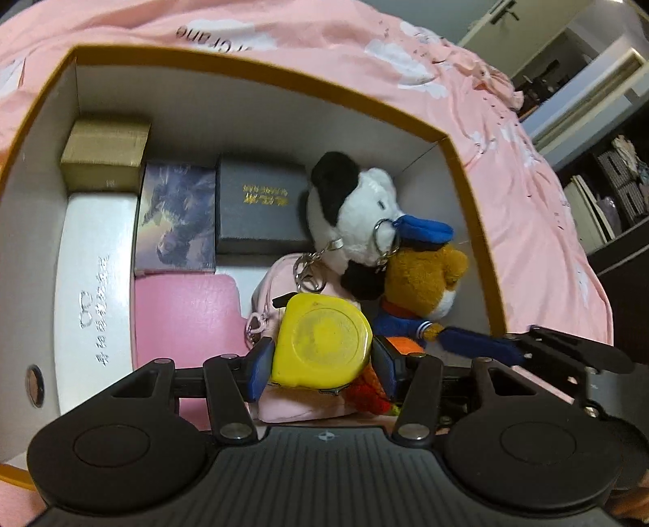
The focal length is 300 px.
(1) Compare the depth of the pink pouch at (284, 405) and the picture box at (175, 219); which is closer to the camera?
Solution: the pink pouch
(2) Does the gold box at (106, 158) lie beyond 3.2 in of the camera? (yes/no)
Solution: yes
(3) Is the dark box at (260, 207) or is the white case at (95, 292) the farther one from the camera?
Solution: the dark box
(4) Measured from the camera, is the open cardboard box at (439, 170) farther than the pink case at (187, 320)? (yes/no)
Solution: yes
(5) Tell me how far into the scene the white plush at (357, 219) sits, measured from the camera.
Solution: 20.2 cm
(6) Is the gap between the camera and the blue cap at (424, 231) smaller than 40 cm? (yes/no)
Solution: yes
